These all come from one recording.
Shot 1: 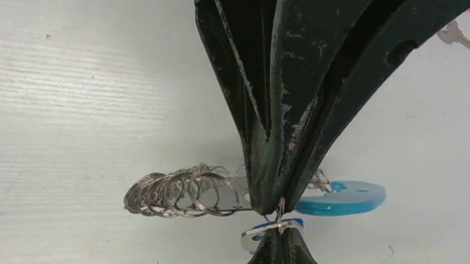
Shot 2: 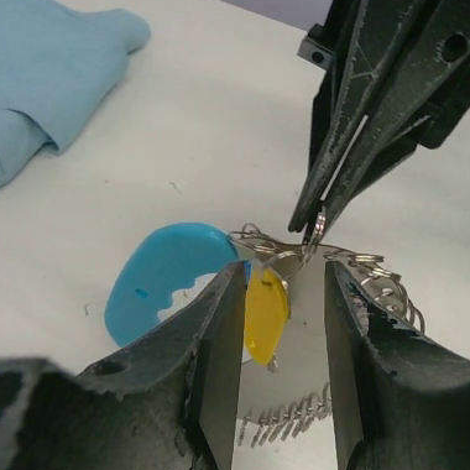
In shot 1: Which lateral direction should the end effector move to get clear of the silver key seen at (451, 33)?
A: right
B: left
B
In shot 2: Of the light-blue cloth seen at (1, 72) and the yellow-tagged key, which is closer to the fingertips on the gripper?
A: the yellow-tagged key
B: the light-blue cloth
A
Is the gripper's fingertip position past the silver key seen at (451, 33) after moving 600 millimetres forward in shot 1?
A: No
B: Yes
B
